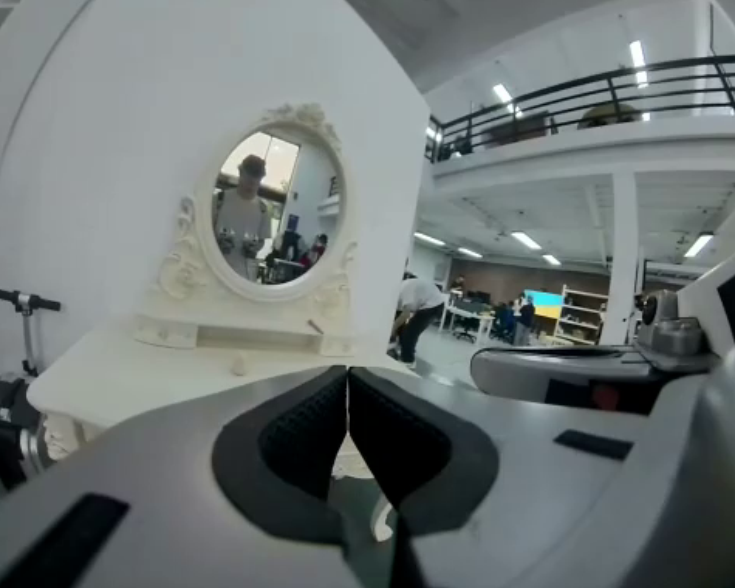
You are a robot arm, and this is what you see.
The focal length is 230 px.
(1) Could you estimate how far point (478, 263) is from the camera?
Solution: Maybe 5.472 metres.
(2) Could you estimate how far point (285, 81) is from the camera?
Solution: Maybe 0.577 metres.
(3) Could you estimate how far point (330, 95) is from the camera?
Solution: Maybe 0.680 metres.
